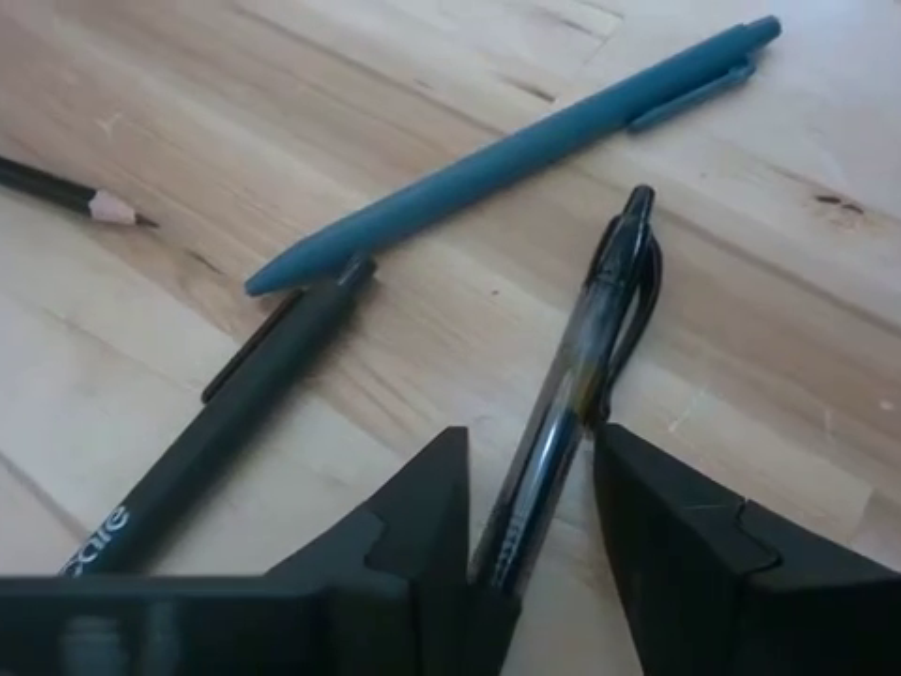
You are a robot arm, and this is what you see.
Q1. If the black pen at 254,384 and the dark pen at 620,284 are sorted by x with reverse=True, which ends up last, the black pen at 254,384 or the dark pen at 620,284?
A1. the black pen

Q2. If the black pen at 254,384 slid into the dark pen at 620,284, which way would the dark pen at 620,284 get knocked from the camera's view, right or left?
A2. right

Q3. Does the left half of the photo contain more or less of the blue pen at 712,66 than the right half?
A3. less

